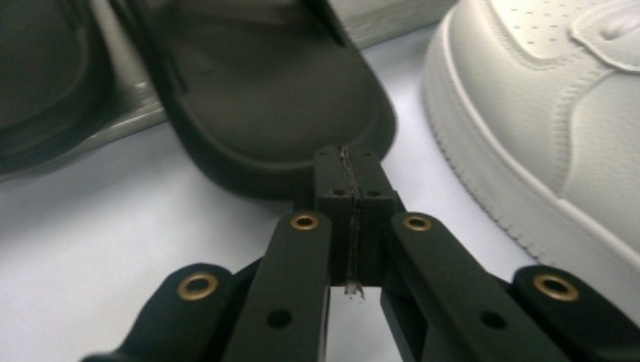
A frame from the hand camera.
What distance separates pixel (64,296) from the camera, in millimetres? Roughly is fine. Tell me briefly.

Somewhere near 125 mm.

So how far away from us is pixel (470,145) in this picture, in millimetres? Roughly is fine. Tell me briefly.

Looks like 151 mm.

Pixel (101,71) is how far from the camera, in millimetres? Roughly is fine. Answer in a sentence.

It's about 154 mm away.

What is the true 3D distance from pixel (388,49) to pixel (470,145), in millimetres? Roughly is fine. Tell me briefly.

Approximately 105 mm.

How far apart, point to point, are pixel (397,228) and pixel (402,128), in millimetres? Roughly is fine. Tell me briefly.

Just about 116 mm.

